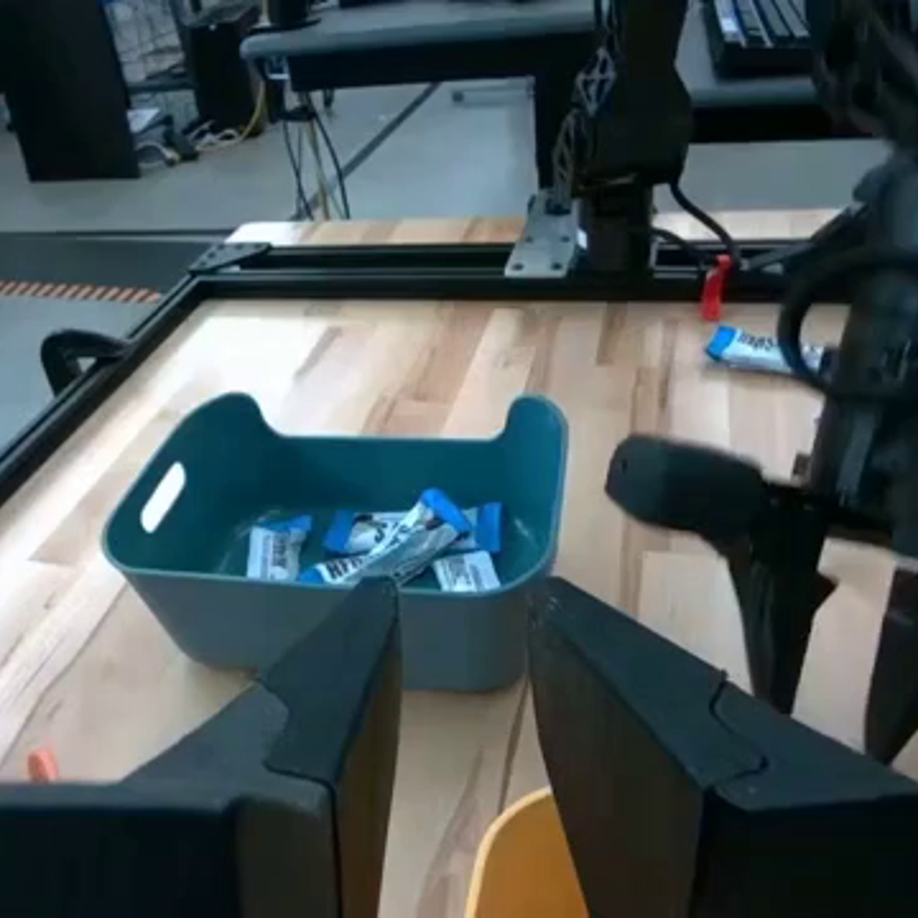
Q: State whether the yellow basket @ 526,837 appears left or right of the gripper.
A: right
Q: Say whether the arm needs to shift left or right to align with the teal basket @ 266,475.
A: left
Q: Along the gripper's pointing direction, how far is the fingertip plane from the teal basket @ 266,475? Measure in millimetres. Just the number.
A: 346
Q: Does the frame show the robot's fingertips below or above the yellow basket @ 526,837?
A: above
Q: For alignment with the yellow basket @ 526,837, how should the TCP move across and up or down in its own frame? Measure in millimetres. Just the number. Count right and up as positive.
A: 30, -129
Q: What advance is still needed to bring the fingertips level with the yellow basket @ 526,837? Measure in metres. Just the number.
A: 0.093
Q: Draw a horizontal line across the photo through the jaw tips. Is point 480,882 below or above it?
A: below
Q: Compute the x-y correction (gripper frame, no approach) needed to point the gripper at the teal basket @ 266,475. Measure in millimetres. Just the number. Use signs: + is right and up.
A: -82, -111
